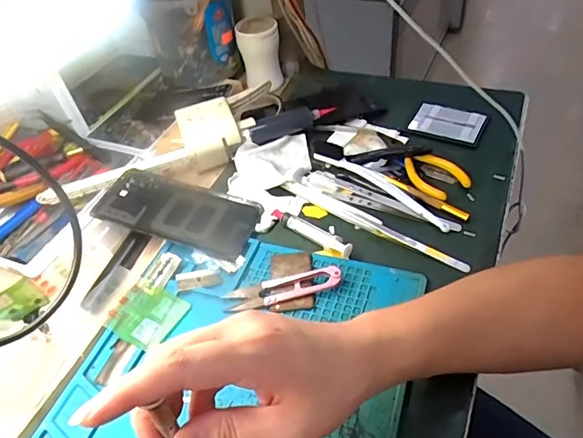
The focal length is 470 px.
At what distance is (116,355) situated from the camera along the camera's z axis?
385 mm

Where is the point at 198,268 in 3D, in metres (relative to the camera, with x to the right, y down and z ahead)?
(-0.086, 0.047, 0.436)

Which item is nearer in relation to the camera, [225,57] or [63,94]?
[63,94]

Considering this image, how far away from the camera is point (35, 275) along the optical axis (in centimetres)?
46.5

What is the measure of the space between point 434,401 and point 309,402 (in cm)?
13.4

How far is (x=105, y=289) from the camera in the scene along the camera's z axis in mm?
423

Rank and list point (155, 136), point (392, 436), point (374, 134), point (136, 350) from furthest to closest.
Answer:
point (155, 136) > point (374, 134) > point (136, 350) > point (392, 436)

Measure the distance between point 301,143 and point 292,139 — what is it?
12 mm

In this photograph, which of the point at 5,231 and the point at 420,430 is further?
the point at 5,231

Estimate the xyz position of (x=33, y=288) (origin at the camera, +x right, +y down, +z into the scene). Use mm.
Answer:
(-244, 66, 452)

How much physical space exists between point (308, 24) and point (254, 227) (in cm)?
28.8

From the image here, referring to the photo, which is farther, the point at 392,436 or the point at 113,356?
the point at 113,356

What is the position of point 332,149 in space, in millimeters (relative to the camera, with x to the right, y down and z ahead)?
(45, -75, 502)

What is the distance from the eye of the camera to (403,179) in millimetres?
490

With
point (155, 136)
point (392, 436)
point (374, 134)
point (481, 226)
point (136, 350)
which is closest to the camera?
point (392, 436)

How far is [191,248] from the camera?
17.65 inches

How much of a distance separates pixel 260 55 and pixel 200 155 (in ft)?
0.605

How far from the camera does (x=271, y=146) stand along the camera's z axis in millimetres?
539

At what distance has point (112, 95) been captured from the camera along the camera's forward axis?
0.687 meters

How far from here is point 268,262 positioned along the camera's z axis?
0.435 meters

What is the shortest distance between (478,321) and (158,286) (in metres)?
0.273

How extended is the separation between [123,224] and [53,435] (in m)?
0.194

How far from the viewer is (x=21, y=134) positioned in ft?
2.004
